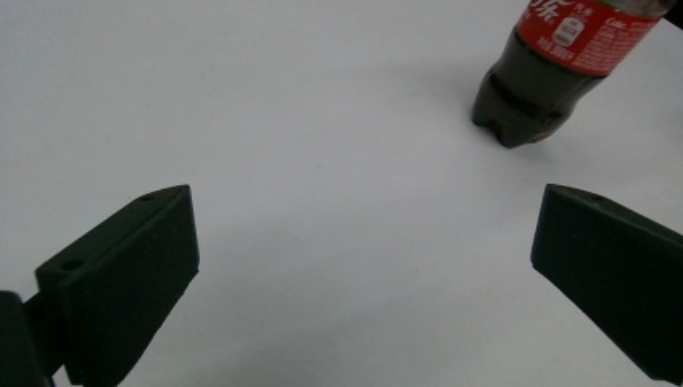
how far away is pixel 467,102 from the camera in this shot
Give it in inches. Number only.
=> 10.7
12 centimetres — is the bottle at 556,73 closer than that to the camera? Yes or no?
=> no
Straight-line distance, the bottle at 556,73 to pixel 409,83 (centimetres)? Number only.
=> 10.3
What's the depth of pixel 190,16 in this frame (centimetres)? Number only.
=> 26.8
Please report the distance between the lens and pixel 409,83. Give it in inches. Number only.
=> 10.7
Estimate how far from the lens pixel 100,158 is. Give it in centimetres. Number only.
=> 17.9
